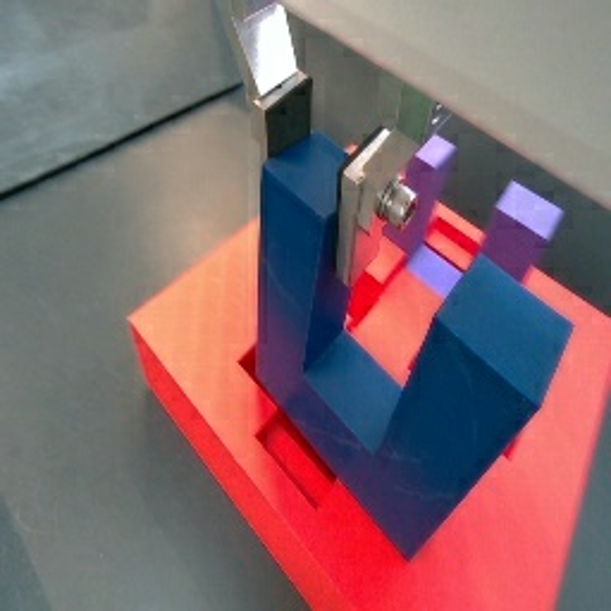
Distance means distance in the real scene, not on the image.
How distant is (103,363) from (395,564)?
21.4 cm

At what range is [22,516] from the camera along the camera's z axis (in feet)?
0.681

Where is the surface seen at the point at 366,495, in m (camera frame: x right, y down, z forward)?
(0.030, 0.063, 0.164)

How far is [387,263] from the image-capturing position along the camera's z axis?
10.36 inches

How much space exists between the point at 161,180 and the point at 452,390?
345 mm

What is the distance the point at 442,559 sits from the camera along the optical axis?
16.5 cm

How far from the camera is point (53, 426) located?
0.775 ft

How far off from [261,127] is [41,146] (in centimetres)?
33.4

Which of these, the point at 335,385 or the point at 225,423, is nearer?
the point at 335,385

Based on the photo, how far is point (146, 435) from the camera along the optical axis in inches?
9.40

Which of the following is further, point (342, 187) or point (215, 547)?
point (215, 547)

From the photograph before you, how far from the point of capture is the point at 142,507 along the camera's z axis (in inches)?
8.51

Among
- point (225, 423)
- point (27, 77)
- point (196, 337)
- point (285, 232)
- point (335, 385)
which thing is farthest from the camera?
point (27, 77)

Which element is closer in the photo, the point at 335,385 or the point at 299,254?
the point at 299,254

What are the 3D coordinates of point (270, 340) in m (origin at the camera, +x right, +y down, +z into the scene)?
(-0.013, 0.012, 0.171)

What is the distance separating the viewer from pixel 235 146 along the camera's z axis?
422 millimetres

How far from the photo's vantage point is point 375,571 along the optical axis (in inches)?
6.31

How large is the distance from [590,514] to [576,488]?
7.6 cm

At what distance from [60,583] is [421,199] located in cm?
26.7

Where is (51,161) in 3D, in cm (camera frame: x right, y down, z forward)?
(-24.2, -10.5, 36.0)

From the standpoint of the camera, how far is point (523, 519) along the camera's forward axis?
0.177 meters

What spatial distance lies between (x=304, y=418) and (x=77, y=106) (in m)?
0.361

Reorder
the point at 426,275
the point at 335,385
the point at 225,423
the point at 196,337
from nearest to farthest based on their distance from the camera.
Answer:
1. the point at 335,385
2. the point at 225,423
3. the point at 196,337
4. the point at 426,275
